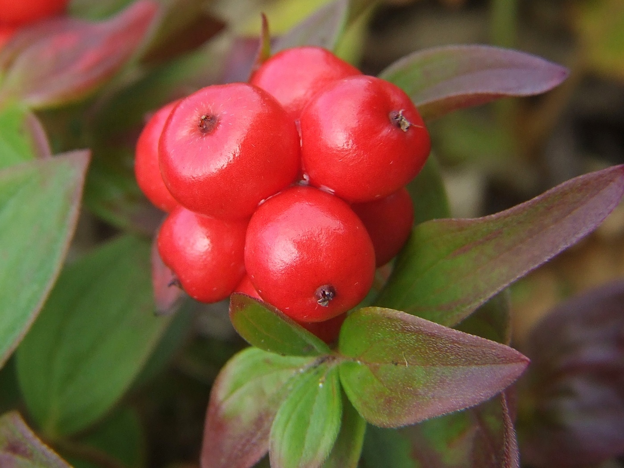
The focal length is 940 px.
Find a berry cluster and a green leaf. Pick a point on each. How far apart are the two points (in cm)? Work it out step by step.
Berry cluster: at (285, 184), depth ≈ 5.2 cm
Green leaf: at (91, 338), depth ≈ 7.2 cm
Difference in the image plane ≈ 1.9 cm
Depth difference = 7.2 - 5.2 = 2.0 cm
Straight-line distance = sqrt(difference in the image plane^2 + depth difference^2) = sqrt(1.9^2 + 2.0^2) = 2.8 cm
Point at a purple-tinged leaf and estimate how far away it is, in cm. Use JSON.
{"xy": [471, 76], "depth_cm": 6.0}
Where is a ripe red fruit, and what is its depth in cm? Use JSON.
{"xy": [228, 150], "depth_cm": 5.0}
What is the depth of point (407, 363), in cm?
5.0
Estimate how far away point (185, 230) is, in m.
0.054
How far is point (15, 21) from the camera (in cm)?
7.7
